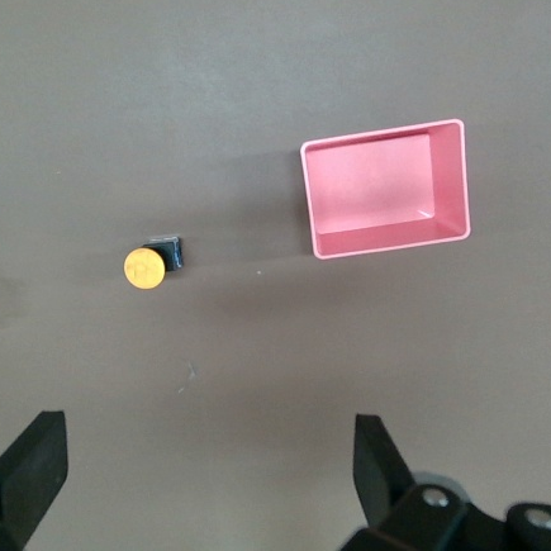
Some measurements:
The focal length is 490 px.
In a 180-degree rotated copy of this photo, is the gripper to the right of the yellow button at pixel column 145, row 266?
No
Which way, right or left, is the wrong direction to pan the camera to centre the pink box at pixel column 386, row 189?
Left
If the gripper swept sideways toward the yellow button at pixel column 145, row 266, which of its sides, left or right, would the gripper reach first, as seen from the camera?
Right
